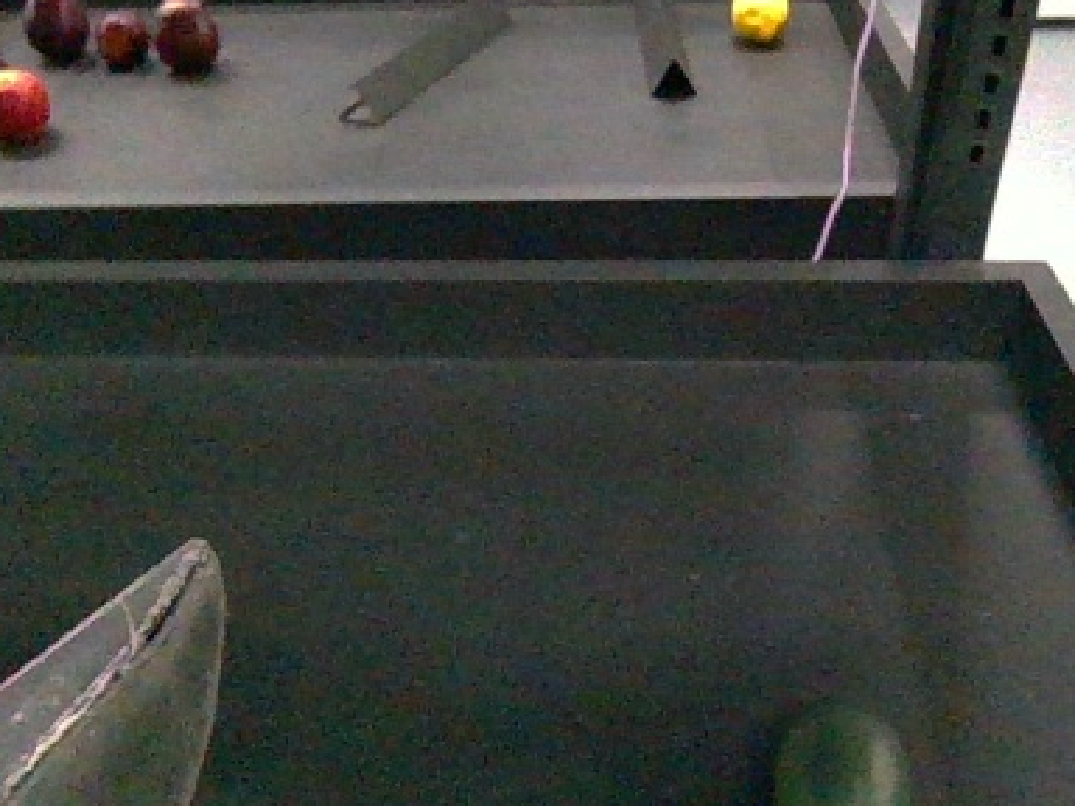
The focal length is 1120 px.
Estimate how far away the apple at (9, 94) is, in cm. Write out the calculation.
Real size ~ 7.6 cm
Edges: (9, 68), (9, 141)
Size in pixels = 141 - 68 = 73 px
Distance = focal length * real size / size in pixels = 1120 * 7.6 / 73 = 116.6 cm
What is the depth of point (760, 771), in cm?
52.0
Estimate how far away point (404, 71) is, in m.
1.223
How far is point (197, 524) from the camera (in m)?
0.678
